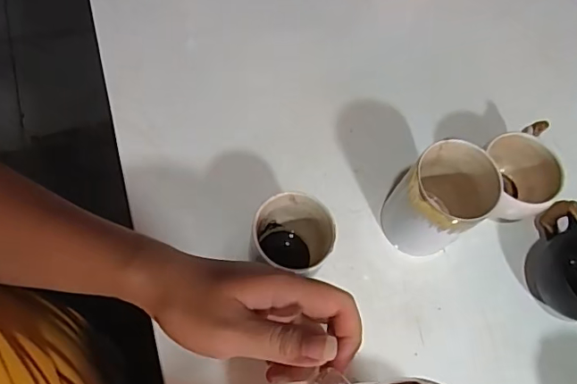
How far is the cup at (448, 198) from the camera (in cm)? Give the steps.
Edge pixels: (385, 236), (490, 157)
Real size ≈ 11.7 cm
Size in the image = √((490 - 385)² + (236 - 157)²) = 131 px
Focal length ≈ 500 px
Depth = focal length × real size / size in the image = 500 × 11.7 / 131 = 44.7 cm
